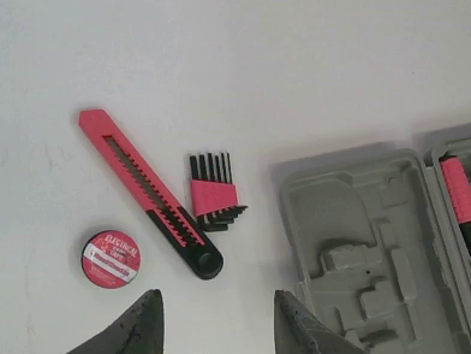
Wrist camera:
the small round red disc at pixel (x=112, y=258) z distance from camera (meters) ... 0.340
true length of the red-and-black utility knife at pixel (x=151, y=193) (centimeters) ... 15.9
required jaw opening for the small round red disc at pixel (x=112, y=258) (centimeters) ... 4.1
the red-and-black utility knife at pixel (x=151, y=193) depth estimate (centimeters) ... 35.2
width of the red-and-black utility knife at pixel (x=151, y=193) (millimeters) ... 23
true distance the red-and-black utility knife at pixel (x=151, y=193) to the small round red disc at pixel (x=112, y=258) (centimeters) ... 5.7
